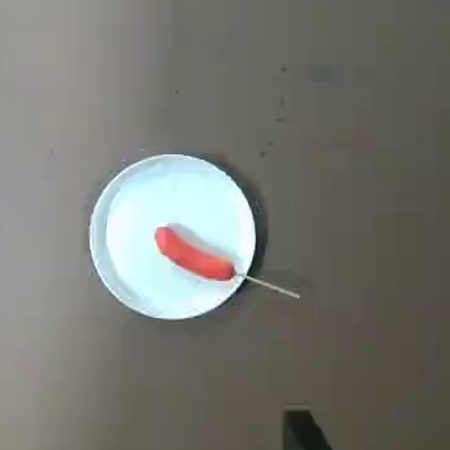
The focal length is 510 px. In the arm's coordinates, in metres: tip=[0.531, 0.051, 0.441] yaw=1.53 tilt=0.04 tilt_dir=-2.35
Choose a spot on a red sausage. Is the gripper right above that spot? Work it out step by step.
Red sausage: pixel (213, 267)
Going straight down, the gripper lands at: (169, 253)
Error right in the picture ≈ 0.048 m
Error up in the picture ≈ -0.014 m
Picture right, in the arm's axes = (cos(yaw), sin(yaw)) = (cos(1.53), sin(1.53)) = (0.041, 0.999)
Picture up, in the arm's axes = (-sin(yaw), cos(yaw)) = (-0.999, 0.041)
Move = error right × picture right + error up × picture up = 0.048 × (0.041, 0.999) + (-0.014) × (-0.999, 0.041) = (0.016, 0.047) m
Goal = tip + move = (0.531, 0.051) + (0.016, 0.047) = (0.547, 0.098) m
Distance to move = √(0.016² + 0.047²) = 0.050 m
Lined up (within 0.02 m)? 0.050 ≥ 0.02, so no
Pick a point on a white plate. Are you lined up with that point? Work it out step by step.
White plate: pixel (181, 190)
Going straight down, the gripper lands at: (169, 253)
Error right in the picture ≈ 0.013 m
Error up in the picture ≈ 0.069 m
Picture right, in the arm's axes = (cos(yaw), sin(yaw)) = (cos(1.53), sin(1.53)) = (0.041, 0.999)
Picture up, in the arm's axes = (-sin(yaw), cos(yaw)) = (-0.999, 0.041)
Move = error right × picture right + error up × picture up = 0.013 × (0.041, 0.999) + 0.069 × (-0.999, 0.041) = (-0.068, 0.016) m
Goal = tip + move = (0.531, 0.051) + (-0.068, 0.016) = (0.463, 0.067) m
Distance to move = √((-0.068)² + 0.016²) = 0.070 m
Lined up (within 0.02 m)? 0.070 ≥ 0.02, so no
